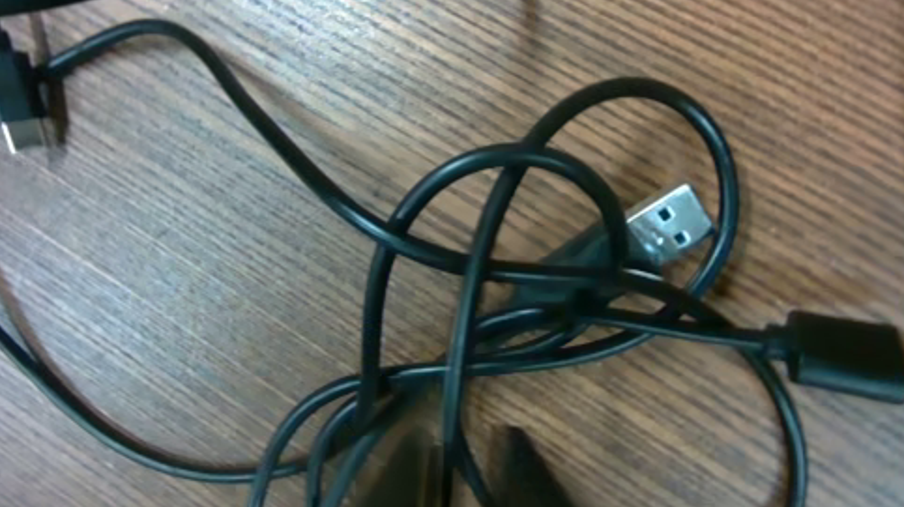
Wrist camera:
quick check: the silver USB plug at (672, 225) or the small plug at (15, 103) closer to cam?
the silver USB plug
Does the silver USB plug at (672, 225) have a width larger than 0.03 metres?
no
